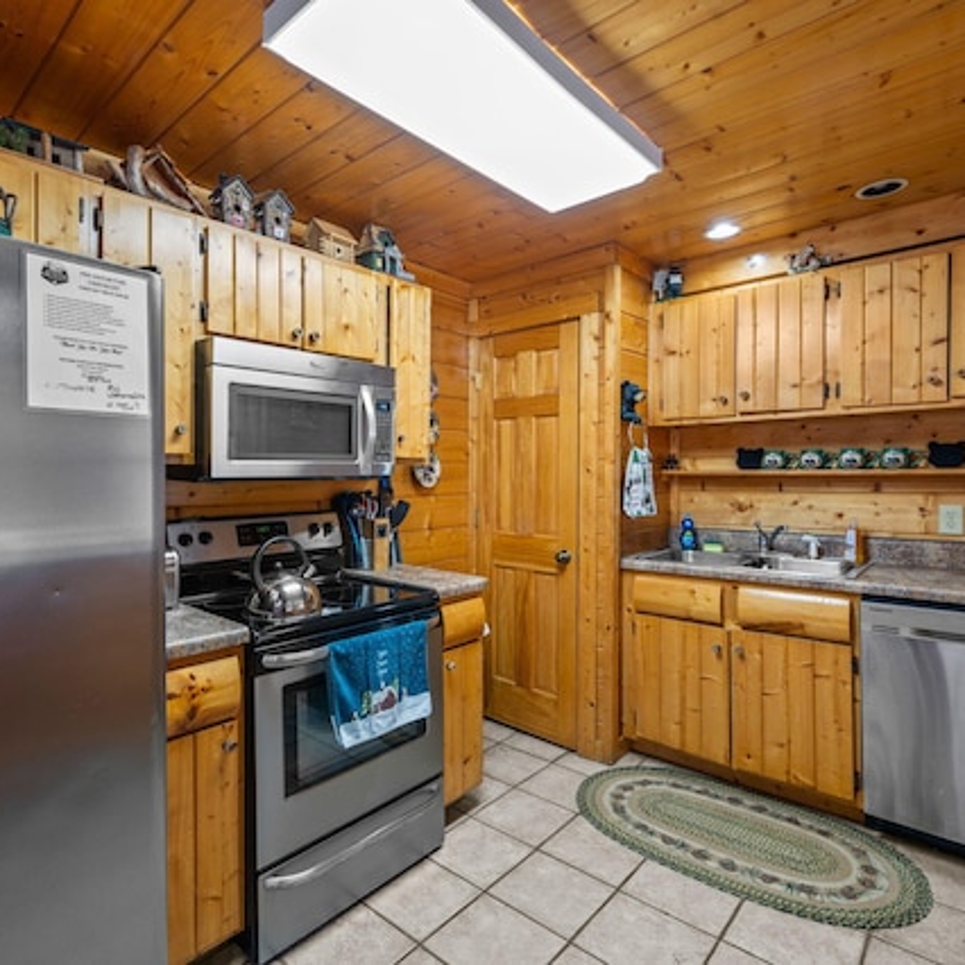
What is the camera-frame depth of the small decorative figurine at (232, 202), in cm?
215.4
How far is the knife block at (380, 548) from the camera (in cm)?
284.2
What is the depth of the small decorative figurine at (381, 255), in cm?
262.7
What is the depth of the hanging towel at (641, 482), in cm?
299.8
